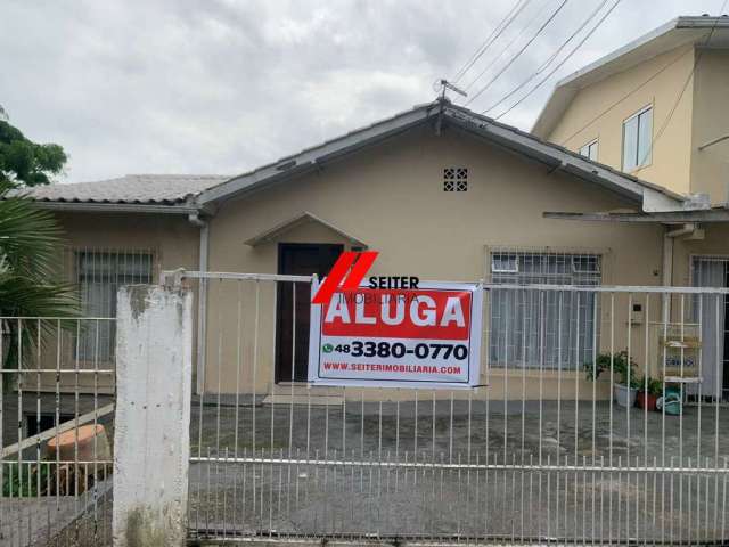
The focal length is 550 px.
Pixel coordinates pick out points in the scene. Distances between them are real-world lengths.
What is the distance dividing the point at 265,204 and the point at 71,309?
4.02m

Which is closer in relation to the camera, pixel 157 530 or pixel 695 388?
pixel 157 530

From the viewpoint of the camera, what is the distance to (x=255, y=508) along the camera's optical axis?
4.29 metres

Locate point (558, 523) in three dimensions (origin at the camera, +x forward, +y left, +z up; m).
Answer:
(4.13, -1.47, -1.89)

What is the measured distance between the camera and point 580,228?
8.63 meters

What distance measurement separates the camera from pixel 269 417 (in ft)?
24.2

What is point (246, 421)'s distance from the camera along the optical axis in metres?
7.23

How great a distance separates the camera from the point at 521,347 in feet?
28.5

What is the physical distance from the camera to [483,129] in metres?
8.05

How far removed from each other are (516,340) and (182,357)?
6.20 m

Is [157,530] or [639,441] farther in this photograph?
[639,441]

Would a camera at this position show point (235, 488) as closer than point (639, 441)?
Yes

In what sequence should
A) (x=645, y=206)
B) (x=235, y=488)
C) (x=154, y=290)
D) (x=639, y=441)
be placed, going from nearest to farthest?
(x=154, y=290), (x=235, y=488), (x=639, y=441), (x=645, y=206)

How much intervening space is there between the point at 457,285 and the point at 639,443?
3850 millimetres

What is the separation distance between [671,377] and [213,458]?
660 centimetres

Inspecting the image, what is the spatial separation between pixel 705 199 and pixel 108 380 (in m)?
8.61

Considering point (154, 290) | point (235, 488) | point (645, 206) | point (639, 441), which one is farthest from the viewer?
point (645, 206)

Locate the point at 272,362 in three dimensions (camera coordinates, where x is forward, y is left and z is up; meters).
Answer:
(8.46, 1.42, -1.38)

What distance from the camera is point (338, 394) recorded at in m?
8.35

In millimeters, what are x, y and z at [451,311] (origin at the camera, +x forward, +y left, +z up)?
(4086, -650, -285)

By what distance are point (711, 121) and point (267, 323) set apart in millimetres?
8183

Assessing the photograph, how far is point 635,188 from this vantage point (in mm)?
8000

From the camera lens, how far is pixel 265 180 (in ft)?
27.0
